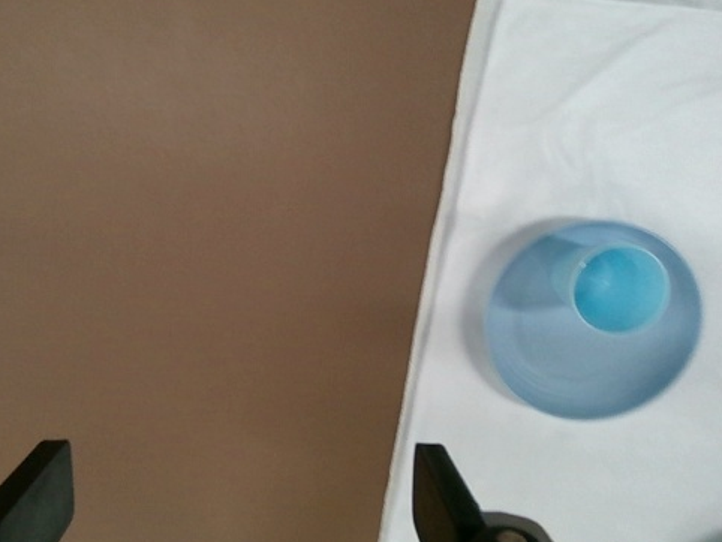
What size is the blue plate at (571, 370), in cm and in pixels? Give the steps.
Real size ≈ 19.8 cm
Edge pixels: (486, 320), (700, 320)
Size in pixels = 700 − 486 = 214 px
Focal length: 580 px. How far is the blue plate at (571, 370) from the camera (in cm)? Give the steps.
Depth = focal length × real size ÷ size in pixels = 580 × 19.8 ÷ 214 = 53.7 cm
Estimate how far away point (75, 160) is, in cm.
59.7
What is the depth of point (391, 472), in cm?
61.9
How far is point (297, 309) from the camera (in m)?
0.599
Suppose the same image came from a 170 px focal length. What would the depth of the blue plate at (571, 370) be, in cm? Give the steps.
Depth = focal length × real size ÷ size in pixels = 170 × 19.8 ÷ 214 = 15.7 cm
